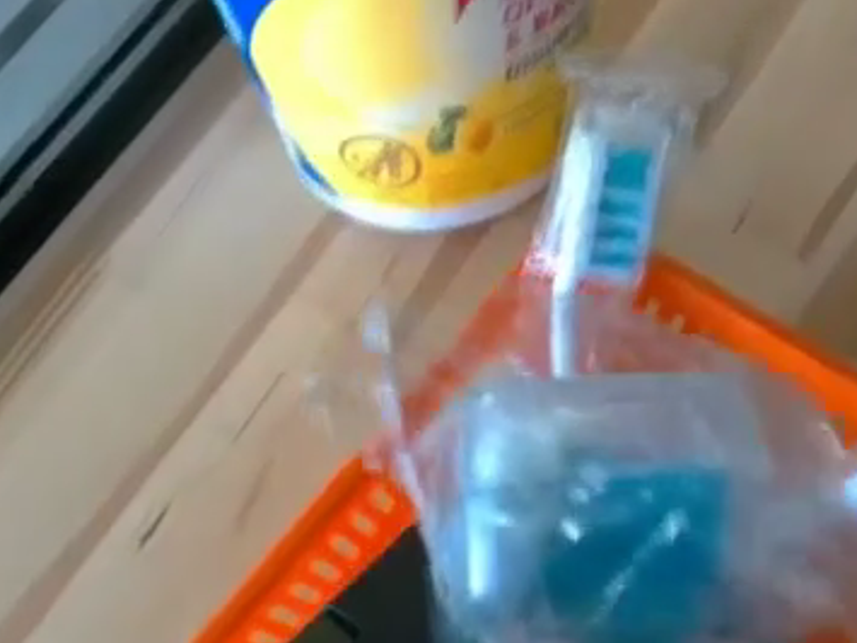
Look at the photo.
Q1. Approach-axis distance from fingertips to the orange tray located at <353, 520>, please. (Unit: cm) Format: JSON
A1. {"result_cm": 6.0}

Q2. Operator check: the orange tray located at <353, 520> left or right of TCP? Format: JSON
A2. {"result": "left"}

